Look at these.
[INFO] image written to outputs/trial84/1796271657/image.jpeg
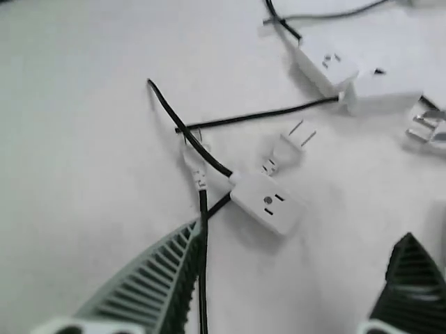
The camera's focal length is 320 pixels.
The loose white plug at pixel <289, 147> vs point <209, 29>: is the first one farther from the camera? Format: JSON {"result": false}
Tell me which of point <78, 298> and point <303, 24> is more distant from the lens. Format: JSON {"result": "point <303, 24>"}
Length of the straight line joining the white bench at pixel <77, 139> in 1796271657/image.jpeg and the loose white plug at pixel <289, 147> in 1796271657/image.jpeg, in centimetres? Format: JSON {"result_cm": 15.8}
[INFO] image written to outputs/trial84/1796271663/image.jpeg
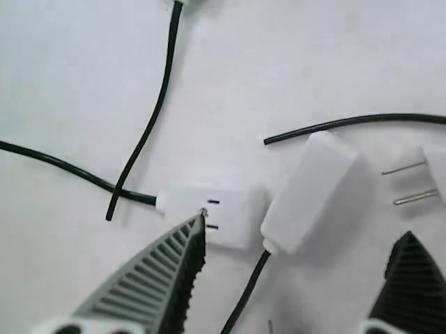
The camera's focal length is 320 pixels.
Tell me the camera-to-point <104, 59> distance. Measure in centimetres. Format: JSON {"result_cm": 15.5}
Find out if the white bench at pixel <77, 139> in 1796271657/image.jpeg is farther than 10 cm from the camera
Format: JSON {"result": true}
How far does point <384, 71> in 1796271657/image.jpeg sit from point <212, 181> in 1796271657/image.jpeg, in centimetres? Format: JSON {"result_cm": 14.9}
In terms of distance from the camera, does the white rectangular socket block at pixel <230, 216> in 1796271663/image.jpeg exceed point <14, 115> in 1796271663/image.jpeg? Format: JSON {"result": false}
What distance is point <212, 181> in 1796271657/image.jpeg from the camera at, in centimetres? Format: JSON {"result_cm": 22.2}
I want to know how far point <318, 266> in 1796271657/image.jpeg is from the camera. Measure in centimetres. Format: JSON {"result_cm": 20.3}
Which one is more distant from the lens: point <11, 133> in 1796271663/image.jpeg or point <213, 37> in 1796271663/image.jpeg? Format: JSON {"result": "point <11, 133> in 1796271663/image.jpeg"}
